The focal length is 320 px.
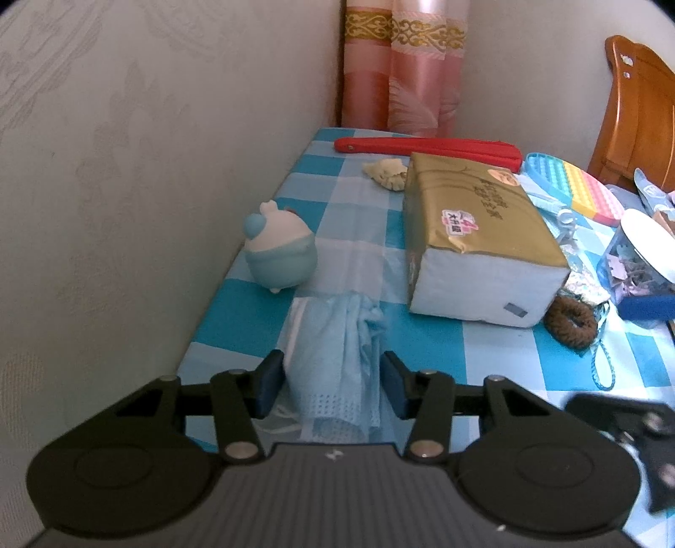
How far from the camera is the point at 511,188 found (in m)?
0.204

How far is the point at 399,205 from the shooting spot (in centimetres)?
29.0

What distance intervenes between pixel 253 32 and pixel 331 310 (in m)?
0.204

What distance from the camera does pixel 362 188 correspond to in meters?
0.311

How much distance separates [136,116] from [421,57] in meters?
0.472

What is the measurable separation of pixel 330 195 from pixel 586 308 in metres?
0.248

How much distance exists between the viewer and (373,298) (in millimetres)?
205

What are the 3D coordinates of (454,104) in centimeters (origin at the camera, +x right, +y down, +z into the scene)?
(24.9, -37.2, 54.5)

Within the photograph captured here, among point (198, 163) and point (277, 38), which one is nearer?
point (198, 163)

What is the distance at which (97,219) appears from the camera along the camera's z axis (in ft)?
0.304

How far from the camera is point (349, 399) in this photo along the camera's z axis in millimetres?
115

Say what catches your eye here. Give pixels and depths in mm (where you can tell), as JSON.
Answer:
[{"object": "round blue-and-white squishy toy", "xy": [279, 257], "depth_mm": 183}, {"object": "gold tissue pack", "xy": [477, 236], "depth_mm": 156}, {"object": "red pouch", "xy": [426, 148]}, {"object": "crumpled light blue face mask", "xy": [338, 358], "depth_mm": 126}, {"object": "blue-and-white checked tablecloth", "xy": [422, 337], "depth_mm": 183}, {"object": "wooden chair", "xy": [641, 106]}]

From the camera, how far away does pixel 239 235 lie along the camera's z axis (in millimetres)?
234

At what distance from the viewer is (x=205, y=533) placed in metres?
0.036

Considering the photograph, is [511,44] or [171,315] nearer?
[171,315]

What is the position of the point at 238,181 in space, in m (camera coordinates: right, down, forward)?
(-0.070, -0.075, 0.215)

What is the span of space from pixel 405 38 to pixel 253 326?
0.498 meters

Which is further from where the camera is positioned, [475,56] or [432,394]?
[475,56]
